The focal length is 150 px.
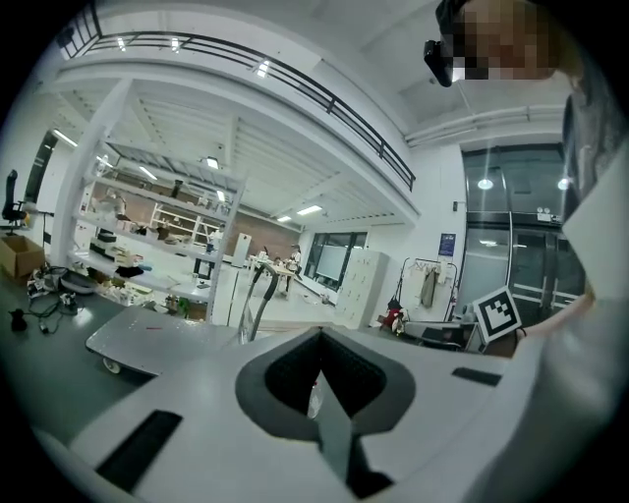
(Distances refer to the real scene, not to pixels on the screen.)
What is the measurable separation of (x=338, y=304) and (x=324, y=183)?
2.91 meters

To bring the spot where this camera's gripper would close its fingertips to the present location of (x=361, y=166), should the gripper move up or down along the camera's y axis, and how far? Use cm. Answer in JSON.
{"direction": "up", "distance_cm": 135.1}

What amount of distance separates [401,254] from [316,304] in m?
2.70

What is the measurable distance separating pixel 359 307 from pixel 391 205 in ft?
7.44

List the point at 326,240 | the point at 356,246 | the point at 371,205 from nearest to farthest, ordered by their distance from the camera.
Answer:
the point at 371,205, the point at 356,246, the point at 326,240

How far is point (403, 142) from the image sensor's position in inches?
120.72

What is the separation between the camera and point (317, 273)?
5845mm

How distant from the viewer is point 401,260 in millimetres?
3122

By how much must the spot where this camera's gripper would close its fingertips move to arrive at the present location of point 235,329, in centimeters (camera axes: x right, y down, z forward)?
(-74.4, 62.8, 104.4)

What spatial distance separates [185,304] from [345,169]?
9.039ft

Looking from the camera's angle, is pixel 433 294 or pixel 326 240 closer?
pixel 433 294

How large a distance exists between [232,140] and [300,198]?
2216 millimetres

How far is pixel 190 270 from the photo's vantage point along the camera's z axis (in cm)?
328.0

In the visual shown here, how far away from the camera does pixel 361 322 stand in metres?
3.13

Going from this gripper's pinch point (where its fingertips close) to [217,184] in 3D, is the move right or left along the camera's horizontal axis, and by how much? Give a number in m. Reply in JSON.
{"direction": "left", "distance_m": 1.312}

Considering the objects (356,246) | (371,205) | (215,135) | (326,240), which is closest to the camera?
(215,135)

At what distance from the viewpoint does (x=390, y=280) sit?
10.580 feet

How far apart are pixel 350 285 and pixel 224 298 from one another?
2873 mm

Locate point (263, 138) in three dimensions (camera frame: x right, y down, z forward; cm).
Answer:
(-85.8, -186.0, 195.4)

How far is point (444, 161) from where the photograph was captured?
252.1 centimetres

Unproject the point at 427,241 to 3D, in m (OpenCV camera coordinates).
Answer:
(2.305, -0.269, 2.723)

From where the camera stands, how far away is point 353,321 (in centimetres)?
323.1

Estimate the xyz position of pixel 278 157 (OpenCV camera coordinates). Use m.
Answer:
(-0.719, -1.784, 2.428)

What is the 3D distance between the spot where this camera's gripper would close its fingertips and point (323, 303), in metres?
4.68

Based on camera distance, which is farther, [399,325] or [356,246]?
[356,246]

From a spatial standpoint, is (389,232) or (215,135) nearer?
(215,135)

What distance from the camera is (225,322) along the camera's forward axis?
1.92 m
